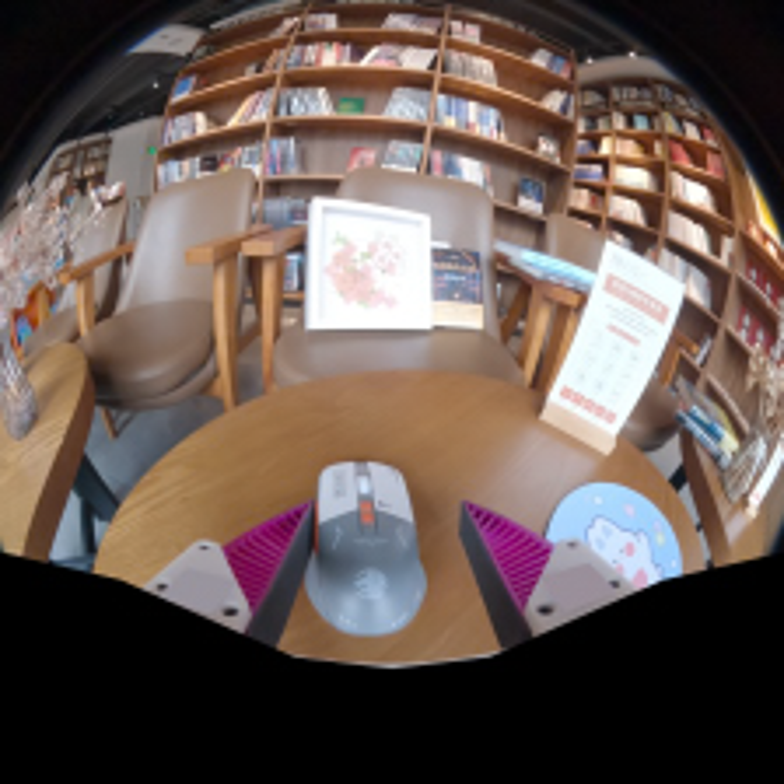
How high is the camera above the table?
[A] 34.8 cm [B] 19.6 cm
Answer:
[B] 19.6 cm
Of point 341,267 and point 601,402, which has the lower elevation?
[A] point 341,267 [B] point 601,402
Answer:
[A] point 341,267
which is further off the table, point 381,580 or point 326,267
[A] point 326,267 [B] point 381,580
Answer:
[B] point 381,580
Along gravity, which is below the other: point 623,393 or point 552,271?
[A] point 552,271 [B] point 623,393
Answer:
[B] point 623,393
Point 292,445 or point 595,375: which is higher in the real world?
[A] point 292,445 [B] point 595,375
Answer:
[B] point 595,375
